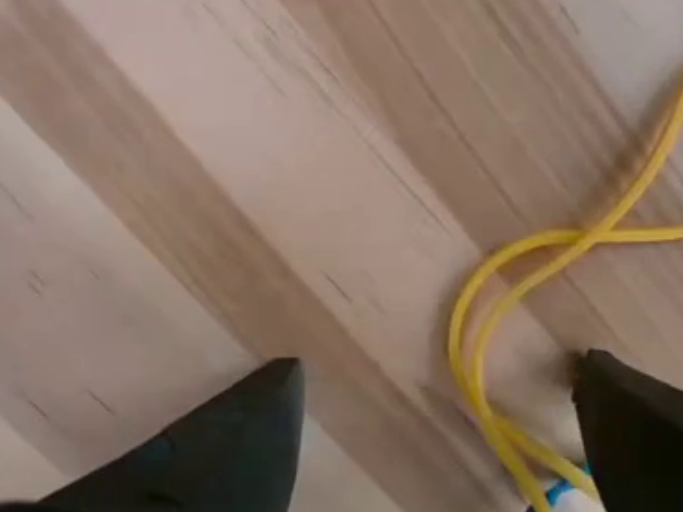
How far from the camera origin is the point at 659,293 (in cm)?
10.8

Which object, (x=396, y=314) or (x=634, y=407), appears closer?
(x=634, y=407)

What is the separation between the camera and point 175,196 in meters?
0.106

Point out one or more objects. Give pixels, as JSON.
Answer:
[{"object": "twisted yellow rubber band", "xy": [599, 238]}]

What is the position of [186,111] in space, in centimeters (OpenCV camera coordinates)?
(-2.5, -2.4, 10.2)

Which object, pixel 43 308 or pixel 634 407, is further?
pixel 43 308

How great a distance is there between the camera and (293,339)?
0.367 ft

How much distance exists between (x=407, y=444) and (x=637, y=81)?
7.9 centimetres

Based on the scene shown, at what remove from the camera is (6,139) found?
0.104 metres

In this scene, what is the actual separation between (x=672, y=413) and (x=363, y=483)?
0.211ft

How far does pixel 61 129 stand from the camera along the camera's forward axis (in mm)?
103

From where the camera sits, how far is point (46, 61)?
101 millimetres

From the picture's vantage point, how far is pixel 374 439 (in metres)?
0.117

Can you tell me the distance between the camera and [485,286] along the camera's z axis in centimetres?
10.7

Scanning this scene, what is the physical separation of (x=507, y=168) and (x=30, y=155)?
81 millimetres

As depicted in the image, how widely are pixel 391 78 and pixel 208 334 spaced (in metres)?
0.056

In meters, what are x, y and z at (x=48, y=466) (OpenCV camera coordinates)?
(-0.056, 0.041, 0.119)
